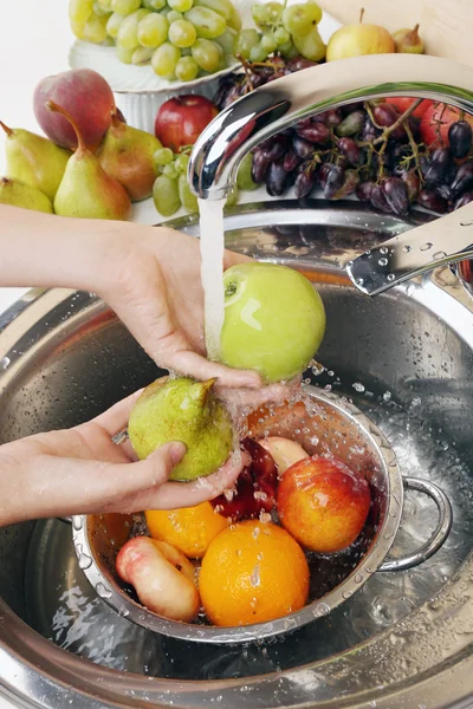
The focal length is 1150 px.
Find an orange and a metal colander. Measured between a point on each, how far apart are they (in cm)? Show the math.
Orange: at (253, 574), depth ≈ 78.5 cm
Metal colander: at (329, 571), depth ≈ 86.2 cm
Gap across the image ≈ 5.9 cm
Depth gap = 86.2 − 78.5 = 7.7 cm
Distance = √(gap across the image² + depth gap²) = √(5.9² + 7.7²) = 9.7 cm
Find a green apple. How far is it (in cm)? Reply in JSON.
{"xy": [270, 320], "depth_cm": 77.9}
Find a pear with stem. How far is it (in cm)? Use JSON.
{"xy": [88, 184], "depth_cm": 98.7}
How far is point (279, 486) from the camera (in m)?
0.86
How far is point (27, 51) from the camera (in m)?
1.42
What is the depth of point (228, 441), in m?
0.81
